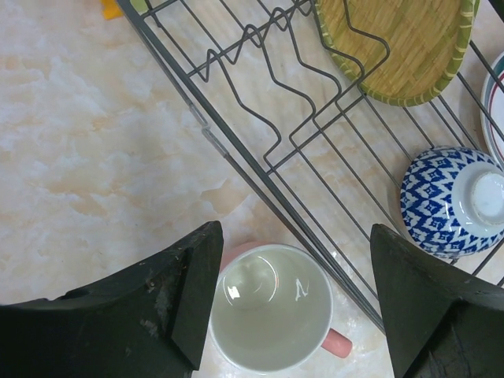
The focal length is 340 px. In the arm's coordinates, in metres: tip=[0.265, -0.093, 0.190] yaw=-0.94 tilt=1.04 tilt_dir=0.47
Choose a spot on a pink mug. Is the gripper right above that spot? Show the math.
Pink mug: at (270, 319)
Going straight down, the gripper lands at: (243, 237)
Error right in the image ≈ 0.018 m
Error up in the image ≈ -0.065 m
Image right, in the arm's axes = (cos(yaw), sin(yaw)) = (cos(-0.94), sin(-0.94)) = (0.590, -0.808)
Image up, in the arm's axes = (-sin(yaw), cos(yaw)) = (0.808, 0.590)
Move = error right × image right + error up × image up = 0.018 × (0.590, -0.808) + (-0.065) × (0.808, 0.590) = (-0.042, -0.053) m
New position = tip + move = (0.265, -0.093) + (-0.042, -0.053) = (0.223, -0.146) m
Distance to move = √((-0.042)² + (-0.053)²) = 0.068 m
Lined up (within 0.02 m)? 0.068 ≥ 0.02, so no
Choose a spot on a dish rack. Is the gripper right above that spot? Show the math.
Dish rack: at (217, 37)
Going straight down, the gripper lands at: (243, 237)
Error right in the image ≈ -0.032 m
Error up in the image ≈ 0.190 m
Image right, in the arm's axes = (cos(yaw), sin(yaw)) = (cos(-0.94), sin(-0.94)) = (0.590, -0.808)
Image up, in the arm's axes = (-sin(yaw), cos(yaw)) = (0.808, 0.590)
Move = error right × image right + error up × image up = -0.032 × (0.590, -0.808) + 0.190 × (0.808, 0.590) = (0.135, 0.138) m
New position = tip + move = (0.265, -0.093) + (0.135, 0.138) = (0.400, 0.045) m
Distance to move = √(0.135² + 0.138²) = 0.193 m
Lined up (within 0.02 m)? 0.193 ≥ 0.02, so no
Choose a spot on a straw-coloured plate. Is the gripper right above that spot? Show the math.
Straw-coloured plate: at (424, 27)
Going straight down, the gripper lands at: (243, 237)
Error right in the image ≈ 0.105 m
Error up in the image ≈ 0.145 m
Image right, in the arm's axes = (cos(yaw), sin(yaw)) = (cos(-0.94), sin(-0.94)) = (0.590, -0.808)
Image up, in the arm's axes = (-sin(yaw), cos(yaw)) = (0.808, 0.590)
Move = error right × image right + error up × image up = 0.105 × (0.590, -0.808) + 0.145 × (0.808, 0.590) = (0.179, 0.001) m
New position = tip + move = (0.265, -0.093) + (0.179, 0.001) = (0.444, -0.092) m
Distance to move = √(0.179² + 0.001²) = 0.179 m
Lined up (within 0.02 m)? 0.179 ≥ 0.02, so no
